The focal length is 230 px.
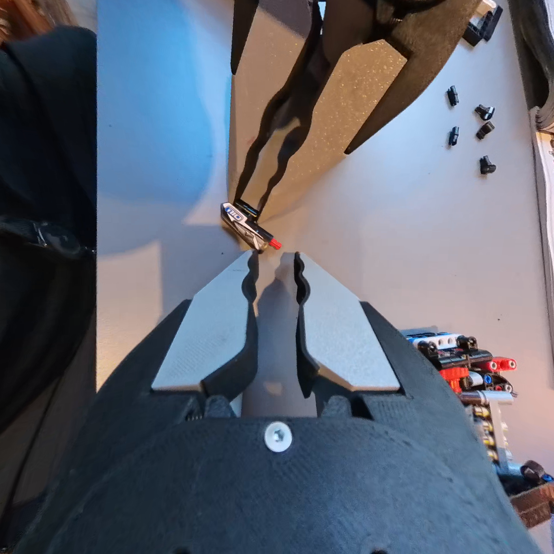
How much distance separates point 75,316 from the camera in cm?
18.7

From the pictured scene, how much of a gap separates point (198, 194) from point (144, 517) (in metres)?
0.15

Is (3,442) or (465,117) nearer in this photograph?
(3,442)

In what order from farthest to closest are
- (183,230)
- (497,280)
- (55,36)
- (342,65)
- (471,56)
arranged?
1. (55,36)
2. (471,56)
3. (497,280)
4. (183,230)
5. (342,65)

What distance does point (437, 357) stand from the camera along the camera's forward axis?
0.14 metres

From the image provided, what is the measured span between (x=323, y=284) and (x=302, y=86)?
0.17 m

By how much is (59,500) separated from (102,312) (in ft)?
0.34

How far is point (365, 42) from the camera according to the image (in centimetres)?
10.6

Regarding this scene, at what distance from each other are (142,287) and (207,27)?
189mm

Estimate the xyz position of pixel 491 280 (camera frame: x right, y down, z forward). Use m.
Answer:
(0.182, 0.003, 0.197)

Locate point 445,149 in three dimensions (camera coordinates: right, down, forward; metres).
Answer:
(0.148, -0.112, 0.204)

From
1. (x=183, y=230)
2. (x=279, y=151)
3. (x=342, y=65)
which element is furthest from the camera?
(x=279, y=151)

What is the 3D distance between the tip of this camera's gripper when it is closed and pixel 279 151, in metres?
0.08

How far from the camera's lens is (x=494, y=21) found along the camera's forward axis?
0.23 m

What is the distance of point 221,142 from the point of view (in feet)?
0.52

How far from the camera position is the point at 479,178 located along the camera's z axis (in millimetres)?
209

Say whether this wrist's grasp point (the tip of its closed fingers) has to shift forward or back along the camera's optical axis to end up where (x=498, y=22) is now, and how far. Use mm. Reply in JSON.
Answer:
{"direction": "forward", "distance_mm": 88}

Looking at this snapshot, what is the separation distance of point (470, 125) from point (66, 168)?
1.205ft

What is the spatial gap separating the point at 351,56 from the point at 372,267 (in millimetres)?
121

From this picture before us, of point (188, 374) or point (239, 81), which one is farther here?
point (239, 81)

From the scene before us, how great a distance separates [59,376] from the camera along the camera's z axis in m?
0.20

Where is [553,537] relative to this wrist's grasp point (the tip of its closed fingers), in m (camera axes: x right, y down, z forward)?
(0.212, 0.213, 0.025)

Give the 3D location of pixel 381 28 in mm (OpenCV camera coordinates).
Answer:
(44, -104, 97)

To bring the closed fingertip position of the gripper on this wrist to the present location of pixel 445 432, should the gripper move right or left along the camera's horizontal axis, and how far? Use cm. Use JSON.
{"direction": "right", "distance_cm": 4.0}

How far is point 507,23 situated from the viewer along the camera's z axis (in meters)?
0.24

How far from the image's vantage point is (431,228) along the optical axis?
190 mm

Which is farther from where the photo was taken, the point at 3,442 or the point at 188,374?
the point at 3,442
